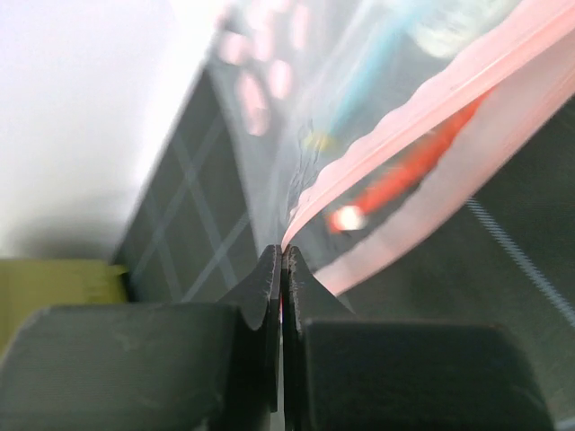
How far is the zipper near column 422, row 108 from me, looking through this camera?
0.192 m

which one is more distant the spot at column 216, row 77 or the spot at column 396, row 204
The spot at column 216, row 77

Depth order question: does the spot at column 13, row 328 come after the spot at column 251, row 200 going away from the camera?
Yes

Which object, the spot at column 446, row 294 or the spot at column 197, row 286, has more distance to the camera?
The spot at column 197, row 286

